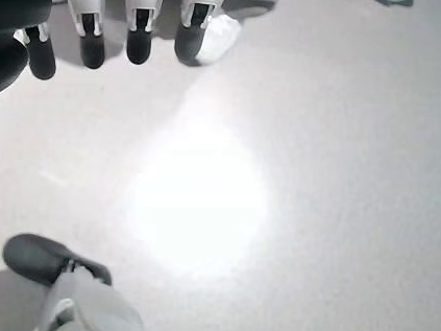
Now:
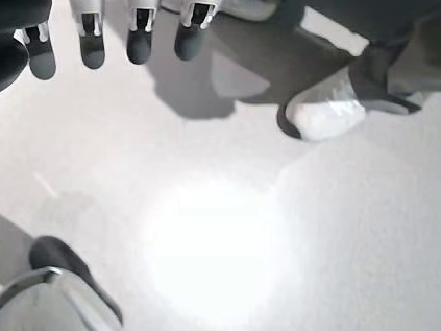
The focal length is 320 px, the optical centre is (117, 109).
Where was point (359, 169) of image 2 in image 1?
[260, 63]
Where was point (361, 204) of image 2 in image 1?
[272, 90]
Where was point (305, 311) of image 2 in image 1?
[264, 193]
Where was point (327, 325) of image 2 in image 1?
[285, 196]
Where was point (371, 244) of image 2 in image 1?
[292, 118]
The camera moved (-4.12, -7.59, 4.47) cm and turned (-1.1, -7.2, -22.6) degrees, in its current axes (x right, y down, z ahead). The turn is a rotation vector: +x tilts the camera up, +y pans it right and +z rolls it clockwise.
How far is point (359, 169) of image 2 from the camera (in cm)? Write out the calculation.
Same point in image 1: (260, 63)
Lens distortion: small
Corrected for the turn = (260, 63) rotated by (1.1, 7.2, 22.6) degrees = (319, 124)
Parallax in y = 124 - 169 = -45 px
Pixels from centre = 124 - 109 = 15 px
Depth = (focal length * move down - pixels from centre * move ahead) / parallax = (320 * (-7.59) - 15 * 4.47) / (-45) = (-2428.8 - 67.05) / (-45) = -2495.85 / (-45) = 55.5 cm
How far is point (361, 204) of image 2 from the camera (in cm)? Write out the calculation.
Same point in image 1: (272, 90)
Lens distortion: small
Corrected for the turn = (272, 90) rotated by (1.1, 7.2, 22.6) degrees = (320, 156)
Parallax in y = 156 - 204 = -48 px
Pixels from centre = 156 - 109 = 47 px
Depth = (focal length * move down - pixels from centre * move ahead) / parallax = (320 * (-7.59) - 47 * 4.47) / (-48) = (-2428.8 - 210.09) / (-48) = -2638.89 / (-48) = 55.0 cm
